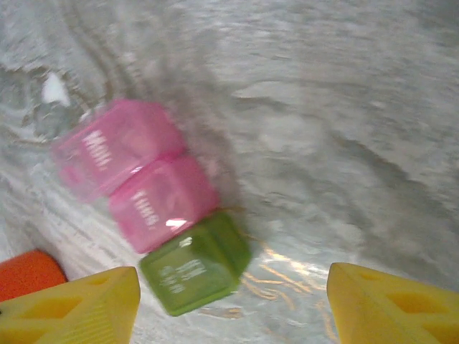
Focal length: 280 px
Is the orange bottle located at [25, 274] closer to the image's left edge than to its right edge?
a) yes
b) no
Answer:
a) yes
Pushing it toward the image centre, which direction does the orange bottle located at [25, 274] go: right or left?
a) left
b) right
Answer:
b) right
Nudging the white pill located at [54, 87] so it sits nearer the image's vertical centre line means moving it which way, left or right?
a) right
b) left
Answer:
a) right
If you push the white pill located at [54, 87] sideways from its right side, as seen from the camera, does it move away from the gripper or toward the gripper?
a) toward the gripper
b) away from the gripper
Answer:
b) away from the gripper
